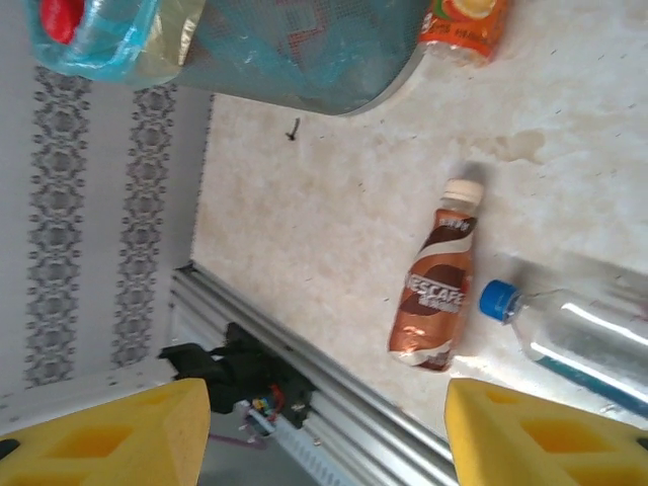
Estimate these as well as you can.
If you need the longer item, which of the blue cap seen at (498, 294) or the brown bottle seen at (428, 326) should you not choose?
the blue cap
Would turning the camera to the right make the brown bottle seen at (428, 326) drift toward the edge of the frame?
no
